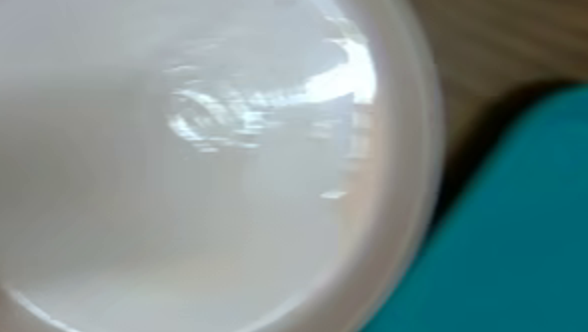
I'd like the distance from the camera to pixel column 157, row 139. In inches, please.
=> 9.5
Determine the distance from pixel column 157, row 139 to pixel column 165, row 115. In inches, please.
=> 0.4
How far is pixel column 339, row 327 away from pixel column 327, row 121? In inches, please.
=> 3.1
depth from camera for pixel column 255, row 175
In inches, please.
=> 10.1
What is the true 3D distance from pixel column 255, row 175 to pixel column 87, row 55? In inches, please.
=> 3.1
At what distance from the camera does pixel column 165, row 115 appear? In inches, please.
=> 9.5
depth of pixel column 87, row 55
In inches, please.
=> 8.9
